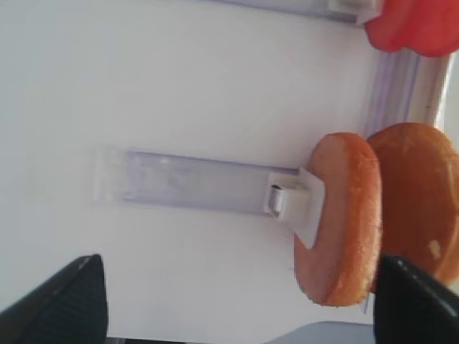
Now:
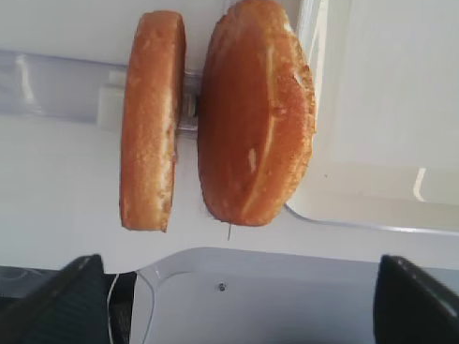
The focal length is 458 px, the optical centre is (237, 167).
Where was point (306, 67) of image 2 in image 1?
out of view
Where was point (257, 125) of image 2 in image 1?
[439, 222]
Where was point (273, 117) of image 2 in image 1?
[458, 217]
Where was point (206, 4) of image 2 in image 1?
[346, 120]
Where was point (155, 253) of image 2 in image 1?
[289, 327]
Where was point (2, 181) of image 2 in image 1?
[168, 263]
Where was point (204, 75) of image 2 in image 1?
hidden
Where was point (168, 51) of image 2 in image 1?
[374, 167]
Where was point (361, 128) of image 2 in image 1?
out of view
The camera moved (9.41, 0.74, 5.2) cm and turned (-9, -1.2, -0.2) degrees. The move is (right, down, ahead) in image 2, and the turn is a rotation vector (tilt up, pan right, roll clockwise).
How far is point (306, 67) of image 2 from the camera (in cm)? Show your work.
In image 1: out of view, so can't triangulate
Depth by eye ≈ 16.8 cm
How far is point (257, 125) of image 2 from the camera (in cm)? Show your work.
In image 1: (439, 222)
Lens distortion: small
Corrected for the turn = (439, 222) rotated by (9, 1.2, 0.2) degrees = (449, 151)
Disparity in x = 449 - 257 = 192 px
Pixels from centre = 449 - 237 = 212 px
Depth = (focal length * move right - pixels from centre * move ahead) / disparity = (458 * 9.41 - 212 * 5.2) / 192 = (4309.78 - 1102.4) / 192 = 3207.38 / 192 = 16.7 cm
